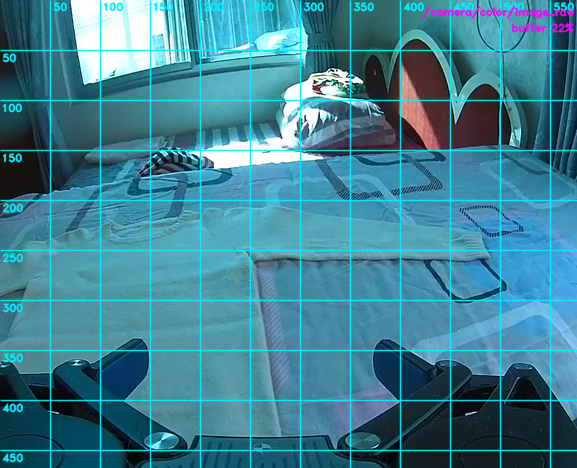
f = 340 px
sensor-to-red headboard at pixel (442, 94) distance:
138 centimeters
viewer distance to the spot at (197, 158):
130 centimeters
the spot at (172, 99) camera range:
207 centimeters
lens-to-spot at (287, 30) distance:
218 centimeters
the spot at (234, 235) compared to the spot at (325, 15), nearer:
The spot at (234, 235)
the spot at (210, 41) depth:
203 centimeters
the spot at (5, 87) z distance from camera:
162 centimeters
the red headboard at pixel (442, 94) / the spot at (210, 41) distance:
153 centimeters
